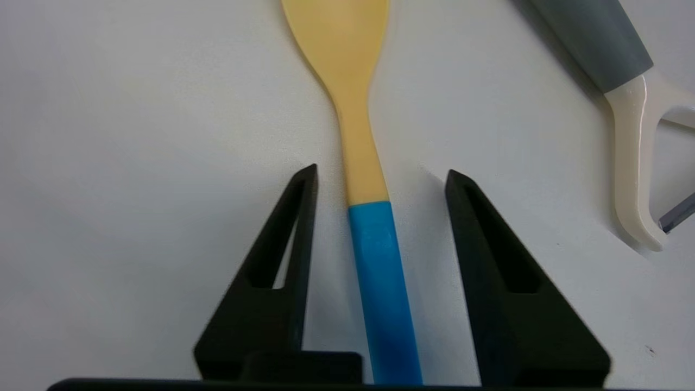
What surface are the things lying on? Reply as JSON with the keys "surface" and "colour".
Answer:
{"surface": "a plain flat surface", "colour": "white or light grey"}
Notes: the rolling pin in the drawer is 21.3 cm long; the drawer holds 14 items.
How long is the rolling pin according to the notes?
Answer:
The rolling pin is 21.3 cm long.
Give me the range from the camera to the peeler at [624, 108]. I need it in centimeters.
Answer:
14.6 cm
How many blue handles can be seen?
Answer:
Just one
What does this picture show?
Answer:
Two black gripper fingers are on either side of a yellow spoon with a blue handle, and a white and grey peeler lies to the right.
